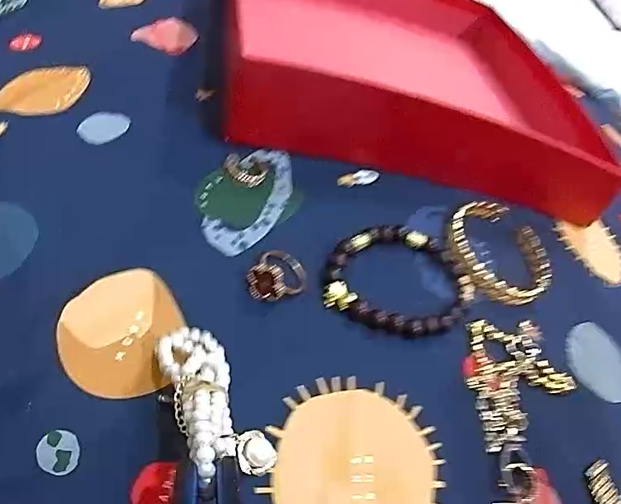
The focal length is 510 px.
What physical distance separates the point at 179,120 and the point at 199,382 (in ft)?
0.50

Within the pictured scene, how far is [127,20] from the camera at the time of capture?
306 millimetres

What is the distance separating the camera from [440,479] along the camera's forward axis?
0.17 metres

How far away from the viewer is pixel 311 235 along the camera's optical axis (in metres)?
0.22

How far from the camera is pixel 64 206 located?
0.19 metres

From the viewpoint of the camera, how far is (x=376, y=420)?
0.570ft

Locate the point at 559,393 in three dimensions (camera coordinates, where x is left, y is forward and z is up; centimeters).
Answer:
(-12.1, 21.3, -6.0)

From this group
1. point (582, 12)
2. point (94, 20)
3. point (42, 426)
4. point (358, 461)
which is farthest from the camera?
point (582, 12)

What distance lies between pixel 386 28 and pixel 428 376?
1.051ft

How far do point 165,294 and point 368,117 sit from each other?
12.6 cm

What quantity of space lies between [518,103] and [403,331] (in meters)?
0.28

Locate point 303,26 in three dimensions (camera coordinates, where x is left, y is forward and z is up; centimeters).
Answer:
(-0.2, 35.6, 17.0)

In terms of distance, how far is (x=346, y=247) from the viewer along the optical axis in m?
0.22

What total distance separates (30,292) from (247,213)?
0.10 m

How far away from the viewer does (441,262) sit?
9.19 inches

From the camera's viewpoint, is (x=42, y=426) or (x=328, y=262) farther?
(x=328, y=262)

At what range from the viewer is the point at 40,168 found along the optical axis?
0.653 feet

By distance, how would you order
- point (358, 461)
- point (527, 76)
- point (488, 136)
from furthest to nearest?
point (527, 76) → point (488, 136) → point (358, 461)

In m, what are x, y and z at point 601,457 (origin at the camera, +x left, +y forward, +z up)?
(-0.145, 0.200, -0.088)

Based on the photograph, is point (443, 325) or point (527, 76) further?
point (527, 76)

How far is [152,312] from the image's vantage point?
17.1 centimetres

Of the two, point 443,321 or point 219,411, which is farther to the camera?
point 443,321

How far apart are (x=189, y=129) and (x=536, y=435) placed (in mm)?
213
